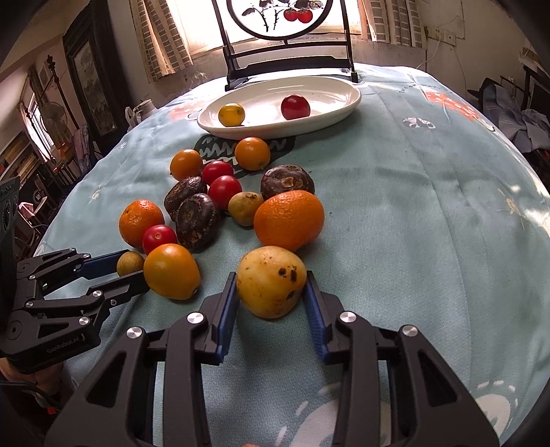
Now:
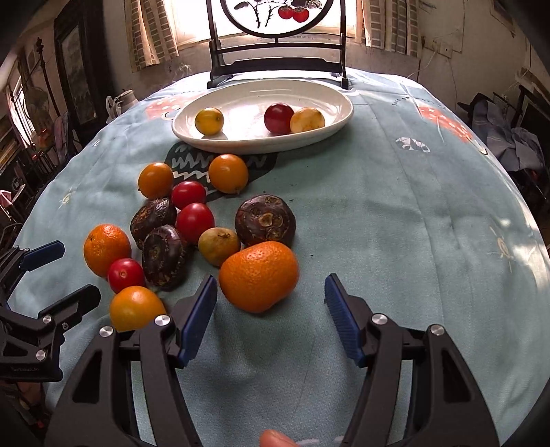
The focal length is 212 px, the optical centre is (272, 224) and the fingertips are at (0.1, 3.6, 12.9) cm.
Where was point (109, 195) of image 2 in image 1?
[140, 184]
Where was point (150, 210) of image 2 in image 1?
[183, 185]
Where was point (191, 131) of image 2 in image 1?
[215, 124]
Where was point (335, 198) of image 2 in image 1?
[349, 168]
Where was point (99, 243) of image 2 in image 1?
[135, 214]
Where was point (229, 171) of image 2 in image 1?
[252, 150]
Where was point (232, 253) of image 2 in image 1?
[260, 204]
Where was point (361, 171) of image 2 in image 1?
[371, 147]
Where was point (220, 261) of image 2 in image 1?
[248, 218]
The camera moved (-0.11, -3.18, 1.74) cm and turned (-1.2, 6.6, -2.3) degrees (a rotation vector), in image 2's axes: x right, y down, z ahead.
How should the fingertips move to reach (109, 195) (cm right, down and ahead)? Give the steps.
In image 1: (140, 184)
Lens distortion: too large to triangulate
Estimated depth ≈ 21.4 cm
Right of the camera ≈ -21.1 cm
Down from the camera ≈ -3.8 cm
From the fingertips = (right, down, depth) - fingertips = (-21.1, -3.8, 21.4) - (0.1, 3.6, 12.9) = (-21.2, -7.4, 8.5) cm
Between the fingers? no
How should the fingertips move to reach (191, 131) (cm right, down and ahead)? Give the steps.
In image 1: (215, 124)
Lens distortion: noticeable, but triangulation still works here
With the camera's turn undone = (215, 124) rotated by (1.2, -6.6, 2.3) degrees = (192, 112)
Shift in y = 112 - 131 = -19 px
Pixels from centre = 112 - 224 = -112 px
Depth = (focal length · move down - pixels from centre · move ahead) / shift = (212 · (-3.18) - (-112) · 1.74) / (-19) = (-674.16 - (-194.88)) / (-19) = -479.28 / (-19) = 25.2 cm
Right of the camera ≈ -11.0 cm
Down from the camera ≈ -12.6 cm
From the fingertips = (right, down, depth) - fingertips = (-11.0, -12.6, 25.2) - (0.1, 3.6, 12.9) = (-11.1, -16.2, 12.3) cm
Between the fingers? no
